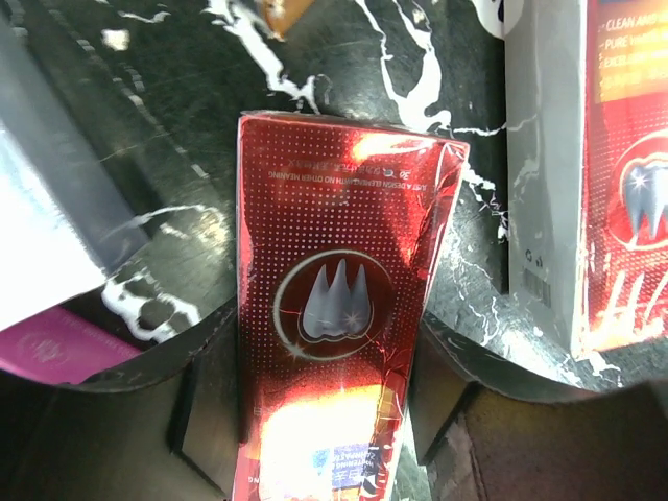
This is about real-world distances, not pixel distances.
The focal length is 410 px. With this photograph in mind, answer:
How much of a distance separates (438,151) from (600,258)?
0.064m

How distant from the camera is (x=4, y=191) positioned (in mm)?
104

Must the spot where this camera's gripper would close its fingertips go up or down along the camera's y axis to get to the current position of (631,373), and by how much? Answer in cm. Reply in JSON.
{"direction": "down", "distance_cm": 3.6}

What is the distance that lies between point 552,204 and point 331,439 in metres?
0.100

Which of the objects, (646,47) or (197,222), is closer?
(646,47)

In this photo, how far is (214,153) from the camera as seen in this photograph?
0.141 metres

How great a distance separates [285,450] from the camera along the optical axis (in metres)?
0.129

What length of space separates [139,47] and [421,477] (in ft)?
0.495

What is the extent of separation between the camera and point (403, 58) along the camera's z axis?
0.446 feet

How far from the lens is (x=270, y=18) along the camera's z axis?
0.125 m

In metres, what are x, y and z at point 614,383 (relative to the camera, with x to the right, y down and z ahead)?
(0.130, 0.060, 0.188)

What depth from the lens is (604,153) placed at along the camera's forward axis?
0.362 ft

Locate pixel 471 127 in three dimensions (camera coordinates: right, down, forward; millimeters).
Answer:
(49, -45, 145)

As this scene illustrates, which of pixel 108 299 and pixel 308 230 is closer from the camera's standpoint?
pixel 308 230

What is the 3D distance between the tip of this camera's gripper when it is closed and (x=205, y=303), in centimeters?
5.0

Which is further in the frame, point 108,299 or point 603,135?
point 108,299

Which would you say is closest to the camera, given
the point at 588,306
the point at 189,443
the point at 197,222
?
the point at 189,443

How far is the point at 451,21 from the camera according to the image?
0.133 meters

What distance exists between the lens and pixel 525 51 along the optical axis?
123 millimetres

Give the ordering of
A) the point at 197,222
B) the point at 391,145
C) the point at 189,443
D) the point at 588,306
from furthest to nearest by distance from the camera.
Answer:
the point at 197,222 > the point at 588,306 > the point at 391,145 > the point at 189,443

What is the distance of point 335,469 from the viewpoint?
135 millimetres

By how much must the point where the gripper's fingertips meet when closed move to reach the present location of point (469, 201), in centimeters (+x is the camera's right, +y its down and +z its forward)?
(5.3, -3.9, 0.5)

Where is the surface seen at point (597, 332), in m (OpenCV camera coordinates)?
(0.082, 0.025, 0.127)

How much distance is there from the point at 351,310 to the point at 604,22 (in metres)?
0.097

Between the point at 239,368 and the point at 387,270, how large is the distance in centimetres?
4.8

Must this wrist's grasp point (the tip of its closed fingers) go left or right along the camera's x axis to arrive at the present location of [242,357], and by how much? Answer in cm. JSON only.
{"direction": "left", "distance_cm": 2.4}

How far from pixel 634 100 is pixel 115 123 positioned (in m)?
0.156
